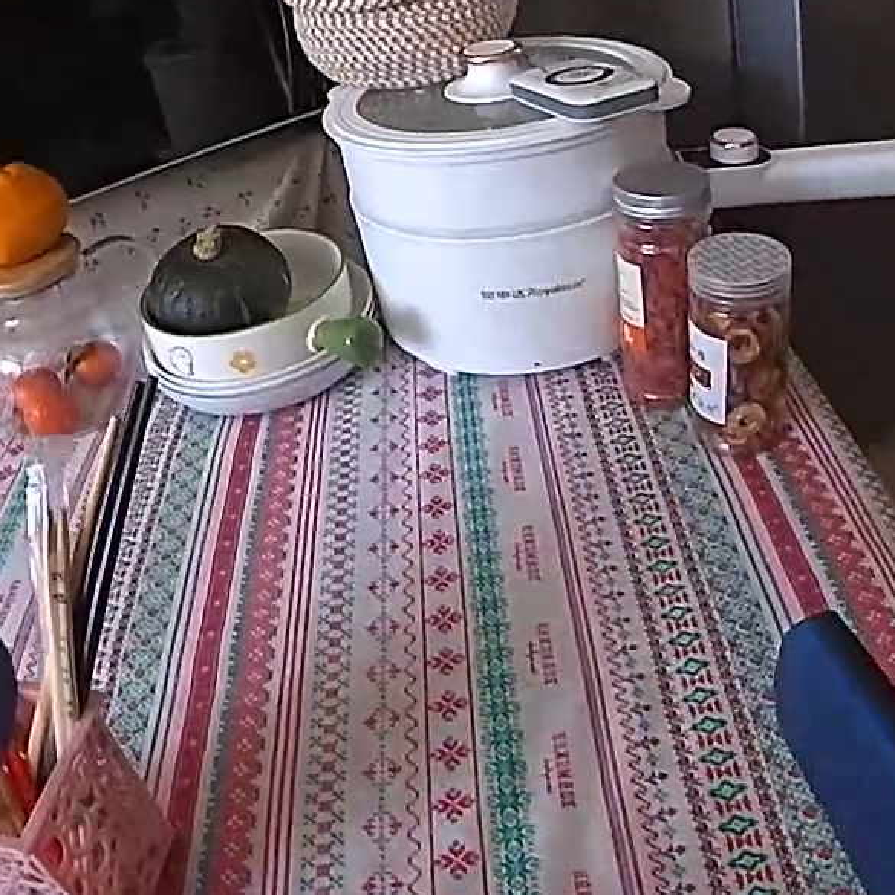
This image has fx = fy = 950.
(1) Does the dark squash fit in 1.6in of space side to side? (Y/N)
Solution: N.
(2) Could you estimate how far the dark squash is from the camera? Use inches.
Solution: Approx. 24.3in.
